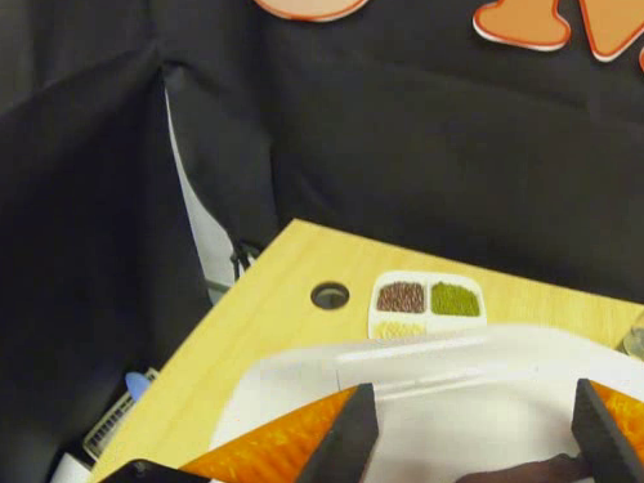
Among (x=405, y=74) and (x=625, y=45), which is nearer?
(x=625, y=45)

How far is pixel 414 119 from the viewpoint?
1.789ft

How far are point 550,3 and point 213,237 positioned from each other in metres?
0.942

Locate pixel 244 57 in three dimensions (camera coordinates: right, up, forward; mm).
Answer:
(-171, 373, 691)

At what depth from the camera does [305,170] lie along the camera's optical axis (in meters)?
0.753

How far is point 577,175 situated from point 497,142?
121 mm

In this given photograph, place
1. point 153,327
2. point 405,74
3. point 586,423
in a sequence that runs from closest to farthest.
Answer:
point 586,423 → point 405,74 → point 153,327

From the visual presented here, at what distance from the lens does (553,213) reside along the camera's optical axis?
517mm

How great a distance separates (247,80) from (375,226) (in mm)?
398

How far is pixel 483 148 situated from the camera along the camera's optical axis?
51.2cm

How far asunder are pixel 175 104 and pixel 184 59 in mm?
109

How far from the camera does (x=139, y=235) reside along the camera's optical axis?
0.852m

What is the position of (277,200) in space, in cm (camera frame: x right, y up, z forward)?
(-10.0, 9.9, 90.0)

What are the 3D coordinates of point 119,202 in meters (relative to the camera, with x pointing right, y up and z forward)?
(-0.422, 0.080, 0.763)

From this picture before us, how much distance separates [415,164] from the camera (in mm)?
597

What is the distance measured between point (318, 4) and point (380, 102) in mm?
194

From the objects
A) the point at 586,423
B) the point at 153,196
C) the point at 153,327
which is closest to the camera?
the point at 586,423

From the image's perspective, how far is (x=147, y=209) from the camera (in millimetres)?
852

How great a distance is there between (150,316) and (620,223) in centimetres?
99.8

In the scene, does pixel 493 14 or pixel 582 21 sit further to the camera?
pixel 493 14

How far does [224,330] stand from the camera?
54.5 centimetres

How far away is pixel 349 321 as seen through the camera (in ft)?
1.782

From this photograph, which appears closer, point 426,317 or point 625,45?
point 625,45
